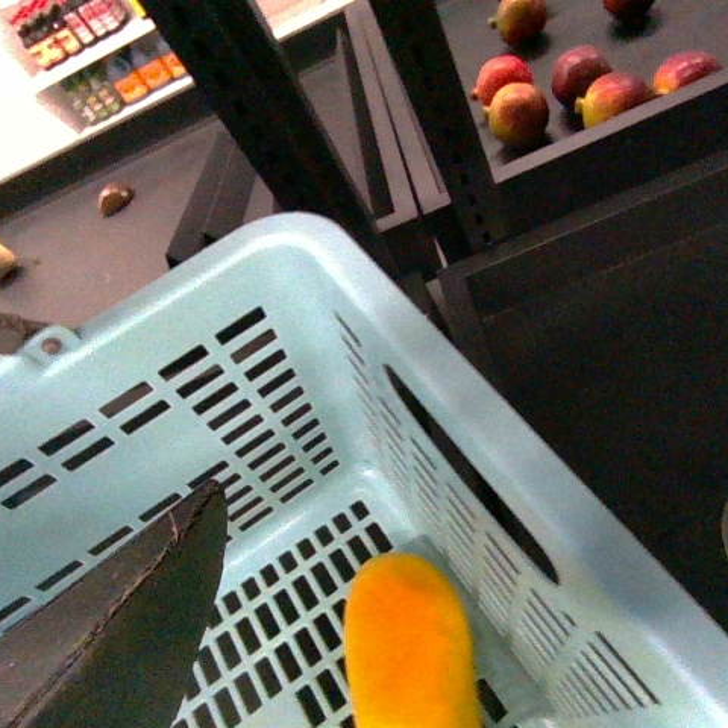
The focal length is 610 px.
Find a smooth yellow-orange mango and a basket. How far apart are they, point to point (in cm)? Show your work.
Smooth yellow-orange mango: pixel (410, 658), depth ~ 28.9 cm
Basket: pixel (270, 370), depth ~ 31.2 cm
Offset across the image ~ 15.6 cm
Depth offset = 31.2 - 28.9 = 2.3 cm
Distance = sqrt(offset across the image**2 + depth offset**2) = sqrt(15.6**2 + 2.3**2) = 15.8 cm
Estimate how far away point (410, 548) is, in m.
0.364
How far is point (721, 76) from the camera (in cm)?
60.6
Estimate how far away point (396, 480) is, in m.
0.358
